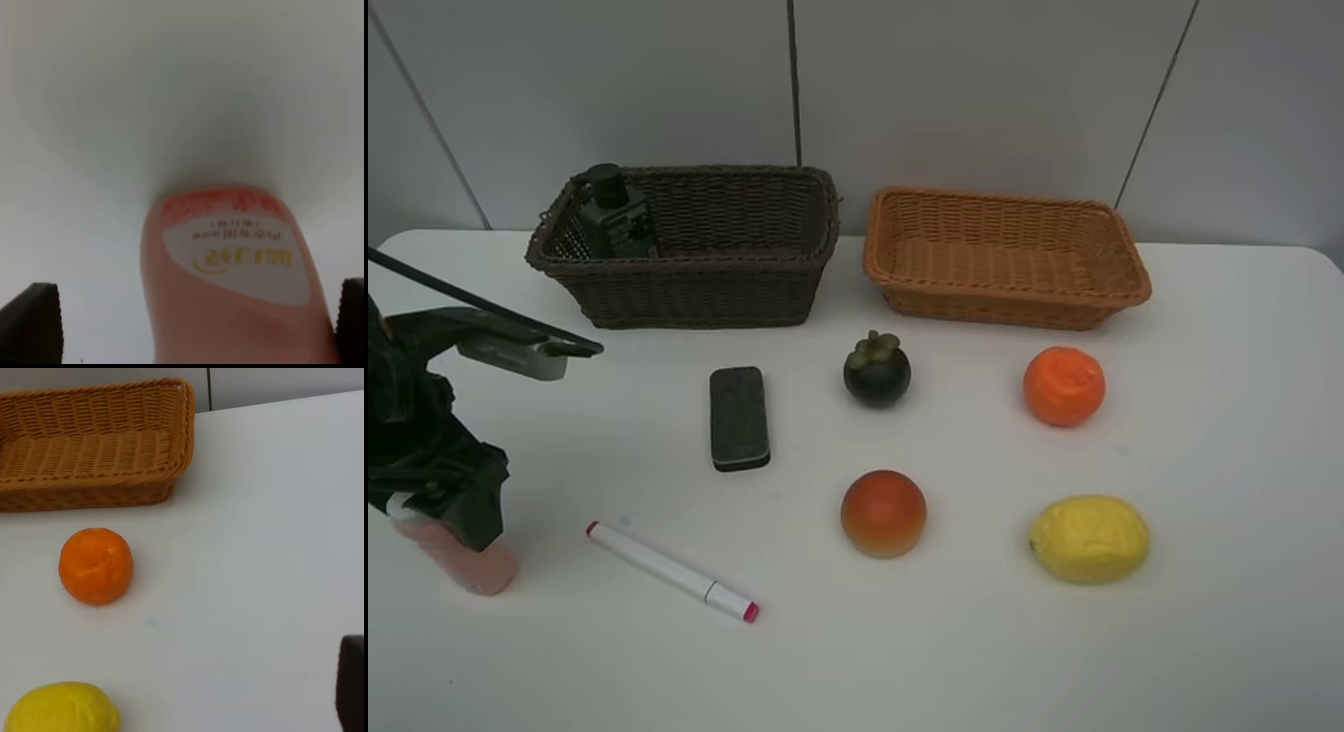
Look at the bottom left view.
<question>Robot, how far are your fingertips from the orange seen at (95, 565)? (in centimeters) Just the number.</question>
<answer>32.9</answer>
